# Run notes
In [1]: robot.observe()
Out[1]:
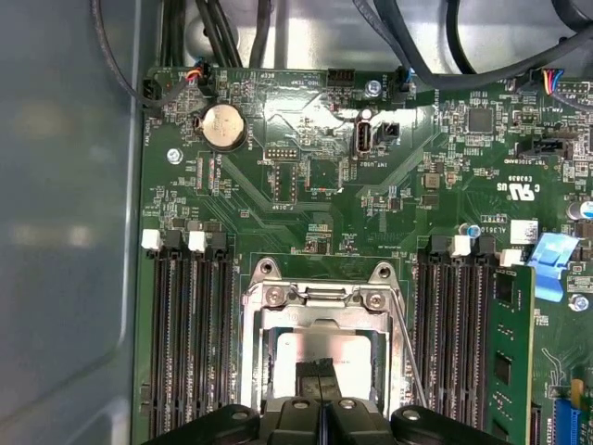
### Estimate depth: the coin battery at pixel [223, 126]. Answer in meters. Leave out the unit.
0.171

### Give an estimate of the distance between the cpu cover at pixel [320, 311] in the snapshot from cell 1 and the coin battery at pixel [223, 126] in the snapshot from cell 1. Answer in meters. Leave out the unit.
0.096

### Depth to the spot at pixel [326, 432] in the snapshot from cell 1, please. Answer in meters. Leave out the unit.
0.106

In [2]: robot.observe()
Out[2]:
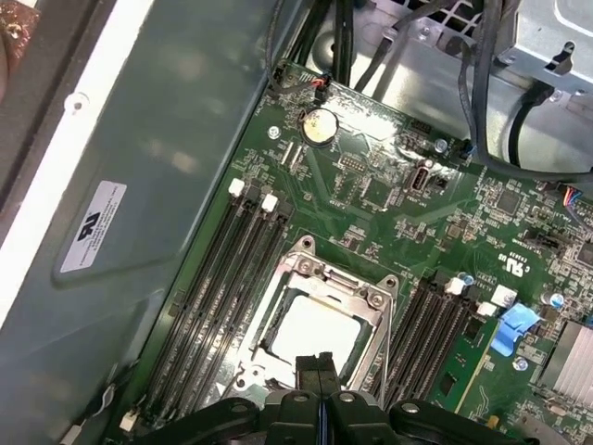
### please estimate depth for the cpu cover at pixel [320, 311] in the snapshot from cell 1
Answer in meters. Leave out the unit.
0.168

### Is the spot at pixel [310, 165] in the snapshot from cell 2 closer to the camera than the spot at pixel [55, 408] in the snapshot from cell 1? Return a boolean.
False

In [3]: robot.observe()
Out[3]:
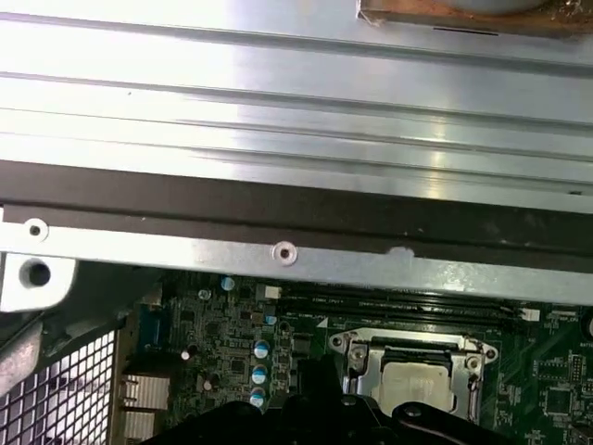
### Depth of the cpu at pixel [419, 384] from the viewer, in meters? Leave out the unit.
0.213

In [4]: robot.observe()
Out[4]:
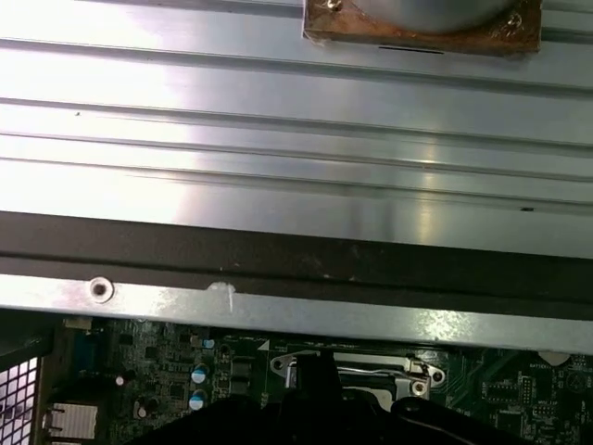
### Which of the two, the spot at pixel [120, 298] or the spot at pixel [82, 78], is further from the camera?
spot at pixel [82, 78]

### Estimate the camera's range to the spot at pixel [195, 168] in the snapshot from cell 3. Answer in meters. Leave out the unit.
0.251

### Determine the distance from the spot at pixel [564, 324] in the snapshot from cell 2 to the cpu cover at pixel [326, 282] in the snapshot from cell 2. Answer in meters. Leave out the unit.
0.147

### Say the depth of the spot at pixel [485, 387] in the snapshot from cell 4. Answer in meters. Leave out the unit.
0.216

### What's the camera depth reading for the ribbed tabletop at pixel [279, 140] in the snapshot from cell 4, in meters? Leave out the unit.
0.251

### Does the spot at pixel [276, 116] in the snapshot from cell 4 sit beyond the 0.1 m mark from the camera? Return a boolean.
True

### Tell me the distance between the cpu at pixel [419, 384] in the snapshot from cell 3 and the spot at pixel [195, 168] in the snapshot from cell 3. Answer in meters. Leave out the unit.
0.196

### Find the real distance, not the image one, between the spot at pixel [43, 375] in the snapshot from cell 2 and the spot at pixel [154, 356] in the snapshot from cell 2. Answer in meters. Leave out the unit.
0.100

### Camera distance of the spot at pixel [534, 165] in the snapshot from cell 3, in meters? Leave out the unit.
0.255

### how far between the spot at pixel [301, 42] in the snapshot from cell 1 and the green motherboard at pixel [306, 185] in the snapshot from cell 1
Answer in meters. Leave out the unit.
0.079

